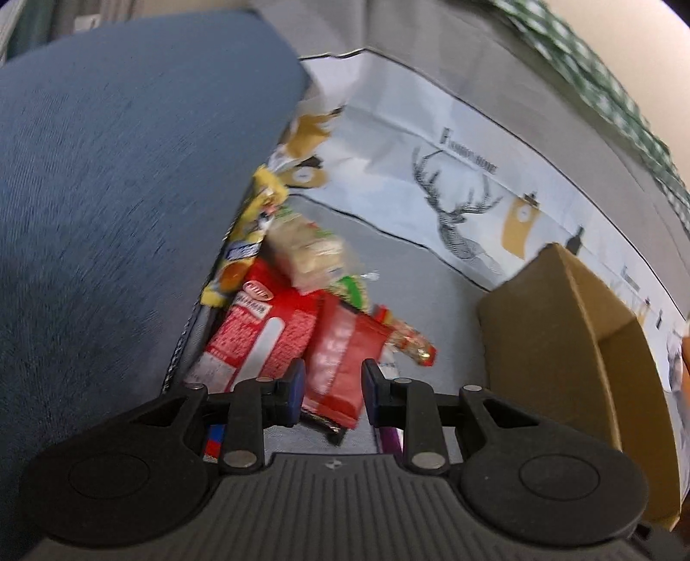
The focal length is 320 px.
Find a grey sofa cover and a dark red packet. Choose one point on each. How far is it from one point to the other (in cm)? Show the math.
Grey sofa cover: pixel (431, 276), depth ≈ 35.7 cm
Dark red packet: pixel (341, 367), depth ≈ 20.9 cm
Difference across the image ≈ 12.5 cm
Depth difference = 35.7 - 20.9 = 14.8 cm
Straight-line distance = √(difference across the image² + depth difference²) = √(12.5² + 14.8²) = 19.4 cm
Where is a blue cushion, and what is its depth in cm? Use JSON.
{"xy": [107, 172], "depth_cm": 8.0}
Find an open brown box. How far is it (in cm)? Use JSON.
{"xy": [560, 327], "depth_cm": 24.3}
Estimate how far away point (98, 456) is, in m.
0.05
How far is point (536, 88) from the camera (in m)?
0.38
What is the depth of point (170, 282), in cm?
11.3
